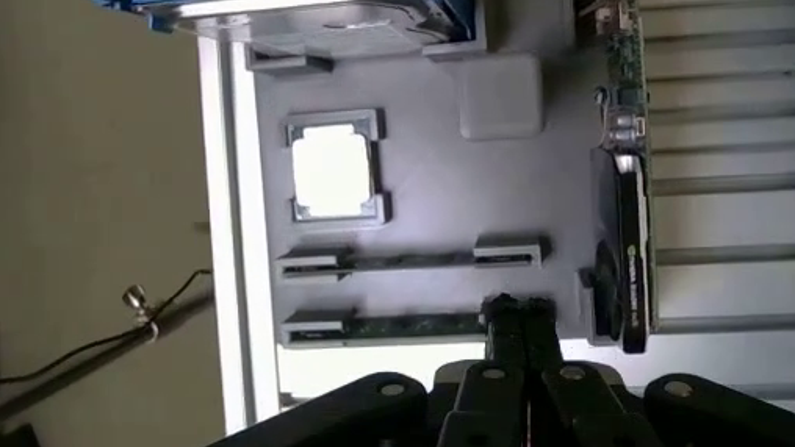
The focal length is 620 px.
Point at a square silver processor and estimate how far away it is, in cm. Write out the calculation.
Location: (335, 177)
Edge pixels: (332, 113), (341, 227)
Size in the image = √((341 − 332)² + (227 − 113)²) = 114 px
Real size ≈ 6.3 cm
Depth = focal length × real size ÷ size in the image = 620 × 6.3 ÷ 114 = 34.3 cm
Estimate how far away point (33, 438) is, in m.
1.314
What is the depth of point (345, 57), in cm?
33.3
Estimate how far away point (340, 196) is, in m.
0.339
